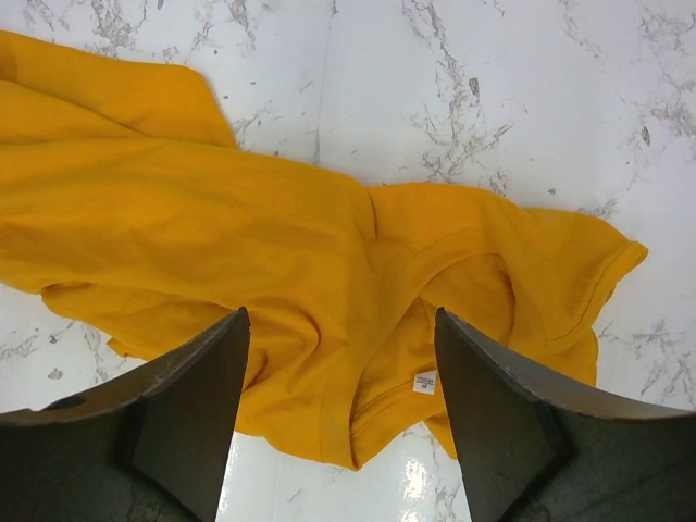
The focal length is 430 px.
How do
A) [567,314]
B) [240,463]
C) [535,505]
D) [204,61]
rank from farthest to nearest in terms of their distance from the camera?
[204,61] → [240,463] → [567,314] → [535,505]

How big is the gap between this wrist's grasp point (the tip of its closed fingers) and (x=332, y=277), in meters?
0.11

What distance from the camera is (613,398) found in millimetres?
78

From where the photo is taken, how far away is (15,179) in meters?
0.28

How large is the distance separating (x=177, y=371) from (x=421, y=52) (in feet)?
0.99

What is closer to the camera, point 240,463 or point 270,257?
point 270,257

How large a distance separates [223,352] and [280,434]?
0.595 ft

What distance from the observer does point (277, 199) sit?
27.0 centimetres

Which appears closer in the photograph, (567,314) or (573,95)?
(567,314)

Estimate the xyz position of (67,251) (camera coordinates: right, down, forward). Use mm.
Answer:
(-181, -7, 275)

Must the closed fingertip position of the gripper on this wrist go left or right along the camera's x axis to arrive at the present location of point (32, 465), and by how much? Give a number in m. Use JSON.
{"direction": "left", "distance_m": 0.036}

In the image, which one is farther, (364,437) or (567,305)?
(364,437)

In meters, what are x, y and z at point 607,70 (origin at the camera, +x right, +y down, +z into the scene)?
(0.193, -0.142, 0.311)

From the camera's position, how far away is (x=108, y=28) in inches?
12.85

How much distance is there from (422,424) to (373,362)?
0.06 meters

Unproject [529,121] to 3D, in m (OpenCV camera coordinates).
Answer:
(0.134, -0.103, 0.309)

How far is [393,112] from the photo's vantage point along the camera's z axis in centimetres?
31.3

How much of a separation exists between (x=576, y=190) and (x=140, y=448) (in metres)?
0.32

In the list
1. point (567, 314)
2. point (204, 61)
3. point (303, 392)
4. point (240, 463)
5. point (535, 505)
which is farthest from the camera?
point (204, 61)

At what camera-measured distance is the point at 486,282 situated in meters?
0.28

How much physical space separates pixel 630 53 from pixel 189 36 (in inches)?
13.05

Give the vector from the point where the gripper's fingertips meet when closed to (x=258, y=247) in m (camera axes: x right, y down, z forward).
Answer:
(-0.051, -0.030, 0.109)

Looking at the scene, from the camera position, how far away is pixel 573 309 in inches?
9.42

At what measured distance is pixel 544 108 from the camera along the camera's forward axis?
310mm

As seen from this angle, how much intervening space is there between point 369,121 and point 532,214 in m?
0.13

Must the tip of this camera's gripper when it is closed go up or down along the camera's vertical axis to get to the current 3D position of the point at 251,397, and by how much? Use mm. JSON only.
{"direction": "down", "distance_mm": 62}

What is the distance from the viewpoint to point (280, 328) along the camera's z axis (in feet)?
0.88
